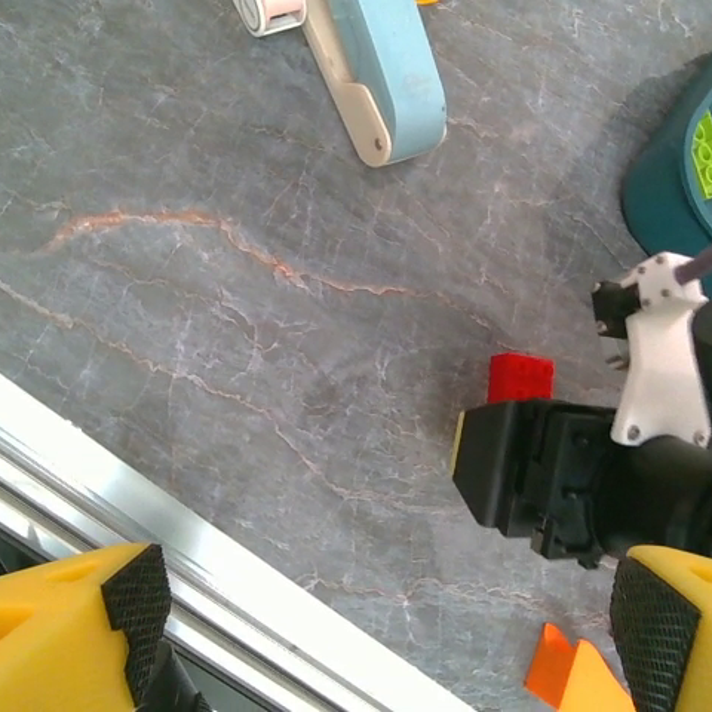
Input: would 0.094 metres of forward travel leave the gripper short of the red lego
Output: Yep
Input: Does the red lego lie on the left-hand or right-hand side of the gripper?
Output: Right
